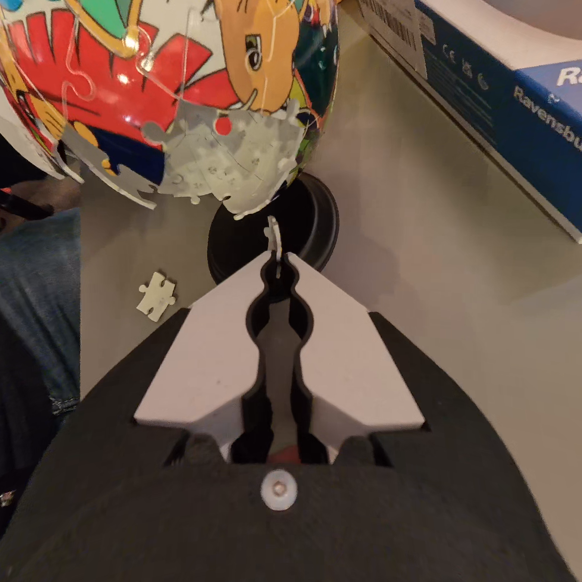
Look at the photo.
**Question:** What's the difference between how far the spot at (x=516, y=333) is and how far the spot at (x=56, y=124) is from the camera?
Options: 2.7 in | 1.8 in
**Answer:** 1.8 in

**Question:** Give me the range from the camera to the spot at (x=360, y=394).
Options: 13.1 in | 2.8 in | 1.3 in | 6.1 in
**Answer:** 2.8 in

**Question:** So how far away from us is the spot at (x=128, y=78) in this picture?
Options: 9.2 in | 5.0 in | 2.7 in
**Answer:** 2.7 in

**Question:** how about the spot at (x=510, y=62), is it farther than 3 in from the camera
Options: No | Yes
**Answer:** Yes

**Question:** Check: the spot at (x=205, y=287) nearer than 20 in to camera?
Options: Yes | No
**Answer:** Yes

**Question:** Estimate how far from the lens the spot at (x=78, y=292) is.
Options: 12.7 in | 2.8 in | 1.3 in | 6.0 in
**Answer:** 12.7 in

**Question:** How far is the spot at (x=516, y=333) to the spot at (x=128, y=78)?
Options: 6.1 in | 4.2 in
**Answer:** 6.1 in

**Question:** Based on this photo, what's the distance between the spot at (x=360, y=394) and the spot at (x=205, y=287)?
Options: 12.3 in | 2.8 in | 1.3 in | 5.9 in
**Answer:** 5.9 in

